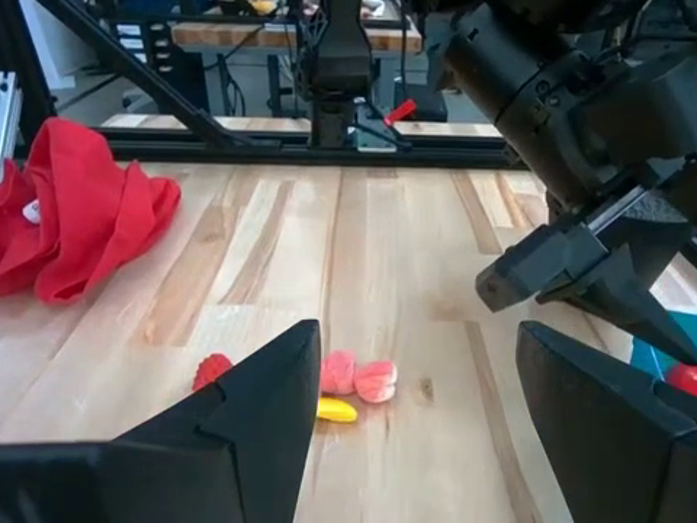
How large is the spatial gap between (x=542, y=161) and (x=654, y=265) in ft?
0.547

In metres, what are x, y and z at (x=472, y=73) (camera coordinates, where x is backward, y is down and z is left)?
(-0.247, -0.100, -0.067)

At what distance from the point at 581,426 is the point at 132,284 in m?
0.398

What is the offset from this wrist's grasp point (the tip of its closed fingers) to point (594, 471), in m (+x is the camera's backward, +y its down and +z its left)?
(0.034, 0.016, -0.021)

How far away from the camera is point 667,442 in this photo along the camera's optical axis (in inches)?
2.25

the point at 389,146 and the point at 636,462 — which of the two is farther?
the point at 389,146

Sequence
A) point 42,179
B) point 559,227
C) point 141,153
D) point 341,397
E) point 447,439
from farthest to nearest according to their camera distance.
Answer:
point 141,153 > point 42,179 > point 341,397 > point 447,439 > point 559,227

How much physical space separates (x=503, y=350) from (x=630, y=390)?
28.4 centimetres

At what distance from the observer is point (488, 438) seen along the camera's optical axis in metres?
0.280

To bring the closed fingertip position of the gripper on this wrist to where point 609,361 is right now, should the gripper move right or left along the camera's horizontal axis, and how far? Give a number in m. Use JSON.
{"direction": "right", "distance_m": 0.027}

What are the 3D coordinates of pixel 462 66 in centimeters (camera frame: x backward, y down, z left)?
(-25.0, -10.6, -6.2)

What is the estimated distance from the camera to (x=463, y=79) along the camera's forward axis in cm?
25.5

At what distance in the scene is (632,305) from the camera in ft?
0.702

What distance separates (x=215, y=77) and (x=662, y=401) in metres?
1.769

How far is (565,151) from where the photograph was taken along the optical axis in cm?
22.3

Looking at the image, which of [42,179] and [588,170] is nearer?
[588,170]

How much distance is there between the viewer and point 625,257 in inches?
8.20

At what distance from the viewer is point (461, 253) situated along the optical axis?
0.446m

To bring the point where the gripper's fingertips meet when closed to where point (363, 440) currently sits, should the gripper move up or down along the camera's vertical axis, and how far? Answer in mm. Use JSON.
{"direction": "down", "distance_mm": 89}

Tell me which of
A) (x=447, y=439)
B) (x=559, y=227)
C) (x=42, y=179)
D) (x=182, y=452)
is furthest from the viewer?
(x=42, y=179)

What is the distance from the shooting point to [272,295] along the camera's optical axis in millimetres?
396

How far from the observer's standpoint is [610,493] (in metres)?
0.070

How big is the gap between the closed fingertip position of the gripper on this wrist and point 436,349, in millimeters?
243

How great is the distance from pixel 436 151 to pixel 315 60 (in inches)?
7.47

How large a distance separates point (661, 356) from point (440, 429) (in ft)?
0.467

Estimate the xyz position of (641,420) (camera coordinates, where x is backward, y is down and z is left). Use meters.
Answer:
(-0.062, 0.022, -0.040)

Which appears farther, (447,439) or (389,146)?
(389,146)
